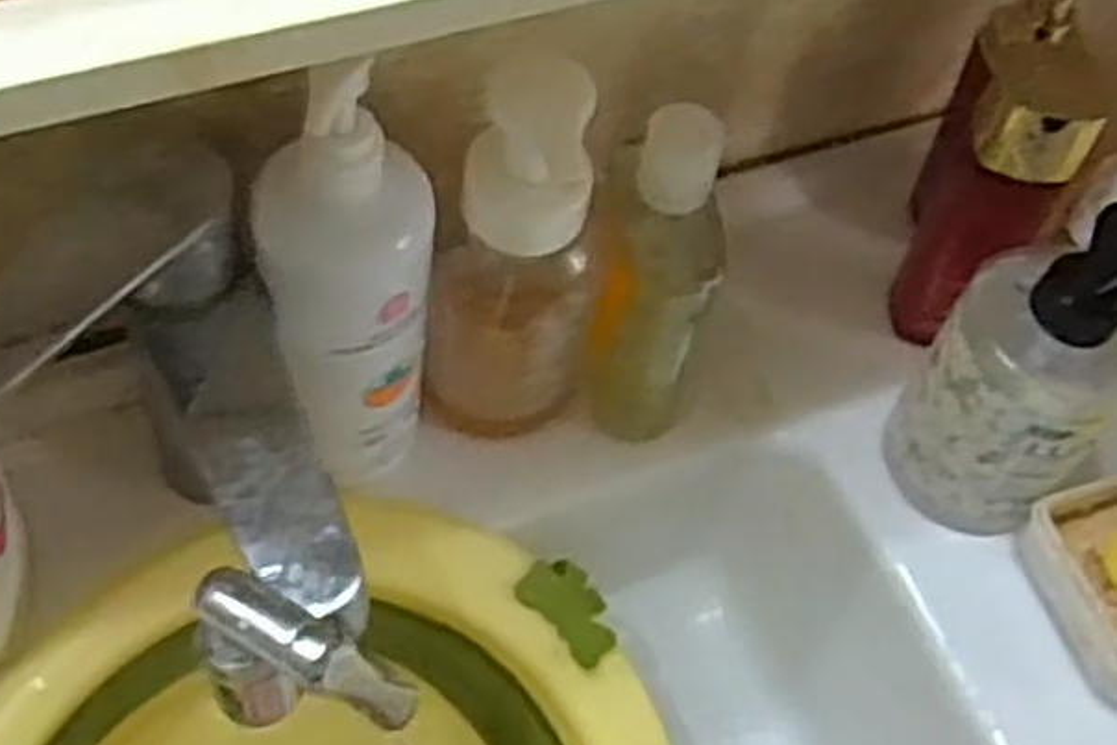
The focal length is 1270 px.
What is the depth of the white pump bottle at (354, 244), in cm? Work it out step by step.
Edge pixels: (311, 69), (408, 454)
Physical size ~ 14.2 cm
Size in the image = sqrt((408 - 311)**2 + (454 - 69)**2) = 397 px
Depth = focal length * physical size / size in the image = 1270 * 14.2 / 397 = 45.4 cm
